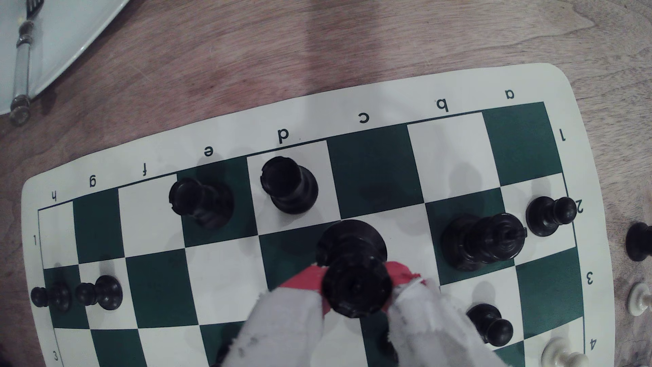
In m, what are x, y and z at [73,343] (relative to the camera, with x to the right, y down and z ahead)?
(-0.158, 0.089, 0.177)

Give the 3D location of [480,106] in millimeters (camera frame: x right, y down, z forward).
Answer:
(66, -41, 188)

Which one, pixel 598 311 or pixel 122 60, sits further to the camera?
pixel 122 60

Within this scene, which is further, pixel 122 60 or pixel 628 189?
pixel 122 60

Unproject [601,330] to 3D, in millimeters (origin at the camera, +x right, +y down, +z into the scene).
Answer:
(137, 74, 167)

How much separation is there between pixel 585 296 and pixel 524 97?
0.107 meters

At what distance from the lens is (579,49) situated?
0.630ft

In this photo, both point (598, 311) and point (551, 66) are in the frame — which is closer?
point (598, 311)

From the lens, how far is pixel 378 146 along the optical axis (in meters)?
0.187

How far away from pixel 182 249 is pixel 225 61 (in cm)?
9.6

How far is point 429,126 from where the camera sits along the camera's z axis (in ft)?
0.615

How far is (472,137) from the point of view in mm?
186

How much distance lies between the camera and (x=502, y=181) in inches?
7.18

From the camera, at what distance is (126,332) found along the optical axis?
0.178 metres

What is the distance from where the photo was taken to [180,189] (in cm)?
15.4

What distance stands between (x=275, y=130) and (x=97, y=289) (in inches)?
4.78

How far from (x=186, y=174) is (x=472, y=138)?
136 millimetres

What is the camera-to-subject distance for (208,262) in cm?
18.2

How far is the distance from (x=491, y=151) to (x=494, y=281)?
60mm

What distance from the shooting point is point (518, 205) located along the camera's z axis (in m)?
0.180

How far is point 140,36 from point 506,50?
207 millimetres
